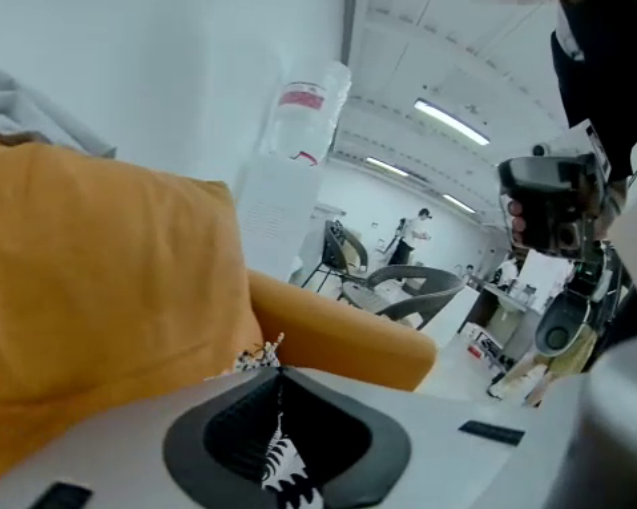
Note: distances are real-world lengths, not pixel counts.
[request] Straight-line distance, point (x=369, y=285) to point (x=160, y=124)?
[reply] 1.220 m.
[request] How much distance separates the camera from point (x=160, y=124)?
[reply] 0.290 m.
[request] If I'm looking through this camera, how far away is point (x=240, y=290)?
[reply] 0.243 m.
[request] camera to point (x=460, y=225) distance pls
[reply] 5.718 m.
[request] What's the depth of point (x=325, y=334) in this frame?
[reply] 0.335 m.
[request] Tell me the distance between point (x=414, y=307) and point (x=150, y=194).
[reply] 0.843 m.
